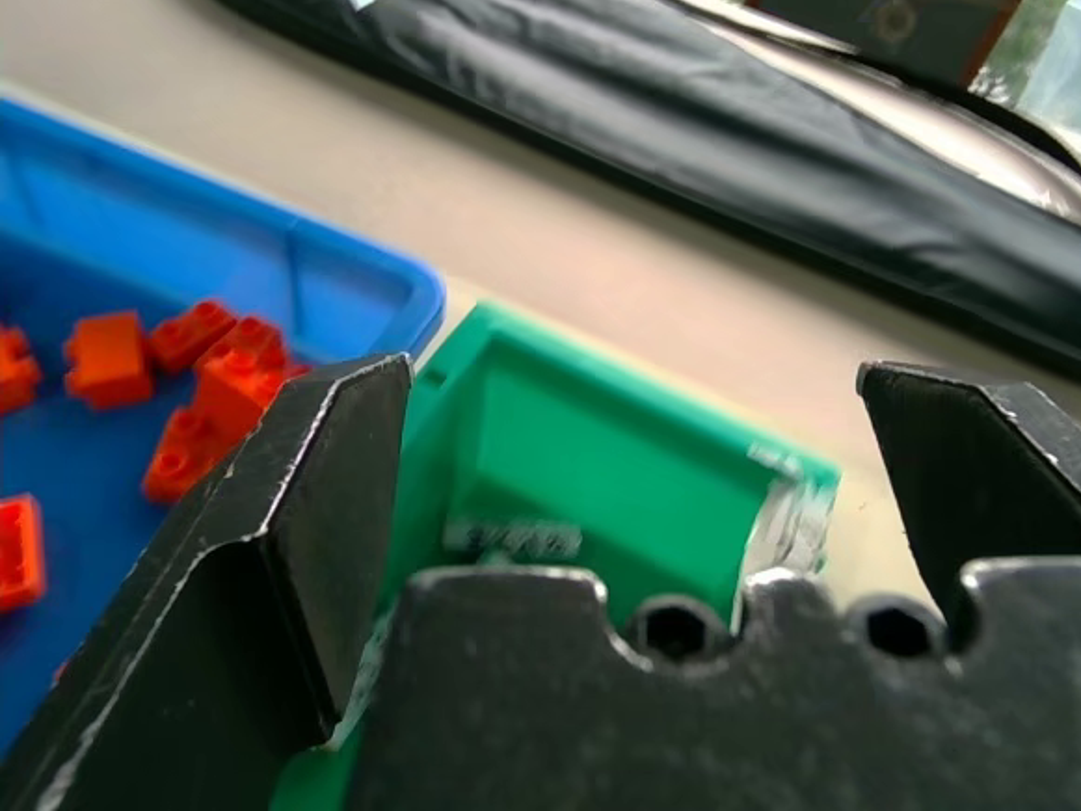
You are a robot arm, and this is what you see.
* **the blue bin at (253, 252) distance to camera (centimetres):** 27.0
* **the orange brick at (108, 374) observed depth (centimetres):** 26.1
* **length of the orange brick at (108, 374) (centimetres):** 3.6
